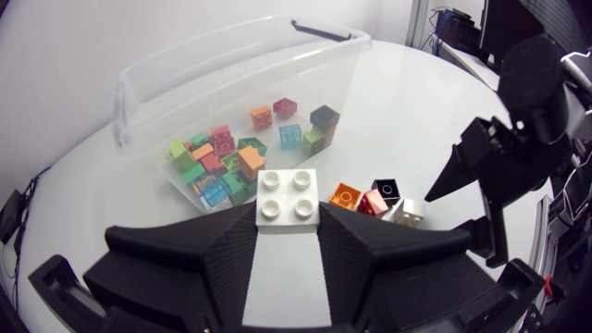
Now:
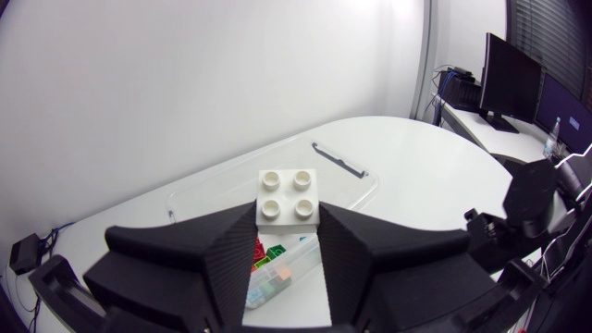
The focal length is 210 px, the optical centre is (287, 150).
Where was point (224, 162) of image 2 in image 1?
[202, 76]
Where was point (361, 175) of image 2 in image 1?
[348, 39]
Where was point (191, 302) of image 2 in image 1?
on the gripper
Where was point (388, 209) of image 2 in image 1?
[386, 111]
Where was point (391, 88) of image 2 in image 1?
[385, 18]
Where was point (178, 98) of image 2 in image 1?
[154, 10]
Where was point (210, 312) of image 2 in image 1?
on the gripper
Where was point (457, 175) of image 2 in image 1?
[459, 96]
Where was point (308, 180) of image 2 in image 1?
moved
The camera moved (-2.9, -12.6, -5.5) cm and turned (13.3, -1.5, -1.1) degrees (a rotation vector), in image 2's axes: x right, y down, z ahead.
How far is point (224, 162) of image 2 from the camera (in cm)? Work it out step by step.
Same point in image 1: (202, 76)
Lens distortion: too large to triangulate
Depth by eye ≈ 64.8 cm
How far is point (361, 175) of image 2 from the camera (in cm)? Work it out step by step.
Same point in image 1: (348, 39)
Lens distortion: too large to triangulate
Depth by eye ≈ 32.1 cm
